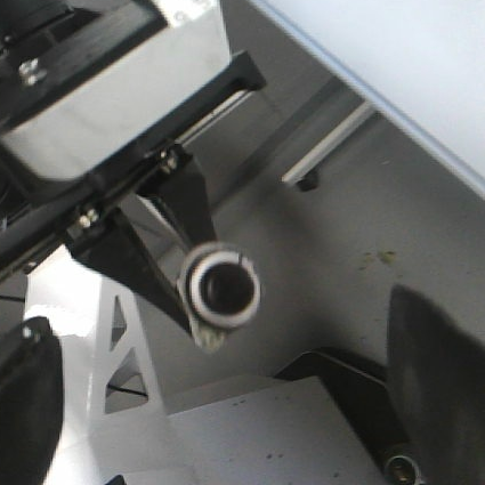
- L/R offset from the fingertips to the whiteboard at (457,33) (meters): right by 0.170
- TCP to the whiteboard along tool axis (meters): 0.332
